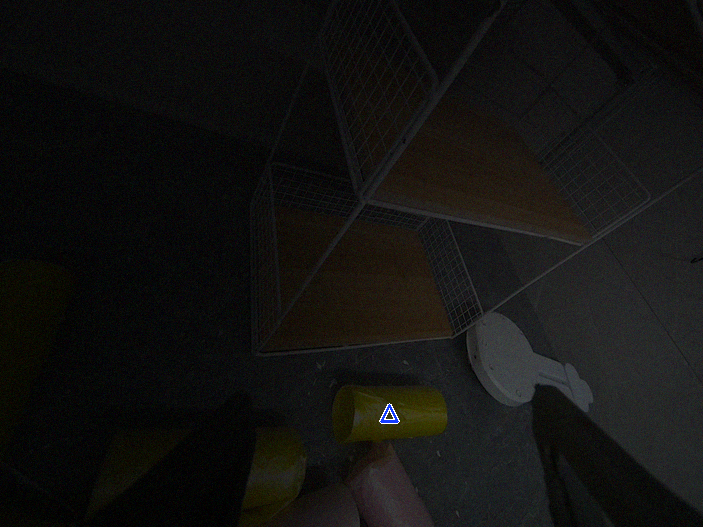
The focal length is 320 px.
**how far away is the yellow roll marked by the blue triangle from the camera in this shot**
About 13.0 inches.

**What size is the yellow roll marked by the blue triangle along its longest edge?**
About 5.3 inches.

